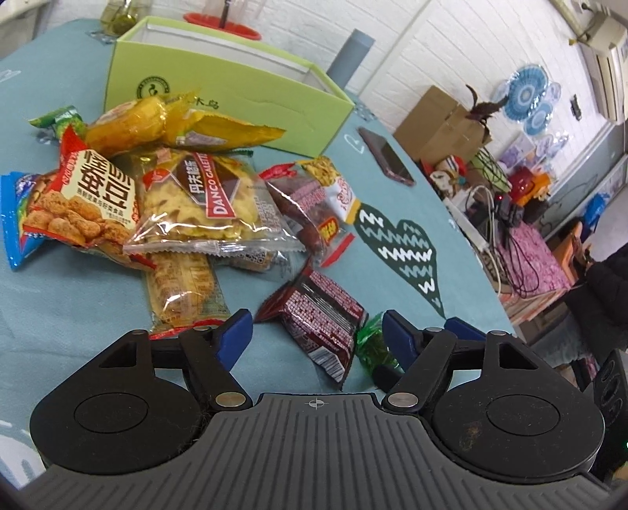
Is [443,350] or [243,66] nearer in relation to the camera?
[443,350]

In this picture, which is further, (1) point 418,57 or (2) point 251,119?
(1) point 418,57

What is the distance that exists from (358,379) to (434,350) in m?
0.141

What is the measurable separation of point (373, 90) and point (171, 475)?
990mm

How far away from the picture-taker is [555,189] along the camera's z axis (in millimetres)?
1678

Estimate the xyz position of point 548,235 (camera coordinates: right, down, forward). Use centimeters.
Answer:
(236.7, -10.1, 235.8)

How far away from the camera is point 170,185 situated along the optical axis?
0.166 metres

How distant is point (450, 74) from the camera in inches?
32.86

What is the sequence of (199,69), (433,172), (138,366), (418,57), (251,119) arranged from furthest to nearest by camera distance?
(433,172) > (418,57) > (251,119) > (199,69) > (138,366)

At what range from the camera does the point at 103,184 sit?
14.0 centimetres

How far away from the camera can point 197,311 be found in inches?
6.16

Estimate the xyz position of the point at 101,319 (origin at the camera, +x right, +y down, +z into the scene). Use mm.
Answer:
(-132, 44, 136)

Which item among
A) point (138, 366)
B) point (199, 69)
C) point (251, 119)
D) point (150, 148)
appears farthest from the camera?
point (251, 119)

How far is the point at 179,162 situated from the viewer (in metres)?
0.184

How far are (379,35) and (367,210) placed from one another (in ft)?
2.161

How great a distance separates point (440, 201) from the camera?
555 mm

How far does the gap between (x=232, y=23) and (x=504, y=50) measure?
96.4 cm

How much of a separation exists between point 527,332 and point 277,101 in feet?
8.881

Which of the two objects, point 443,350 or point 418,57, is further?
point 418,57

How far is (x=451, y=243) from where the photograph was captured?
0.456m

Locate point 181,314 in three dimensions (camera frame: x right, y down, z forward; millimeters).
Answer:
(-79, 39, 150)

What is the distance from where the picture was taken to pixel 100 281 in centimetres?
14.9

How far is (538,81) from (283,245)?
4.727 ft
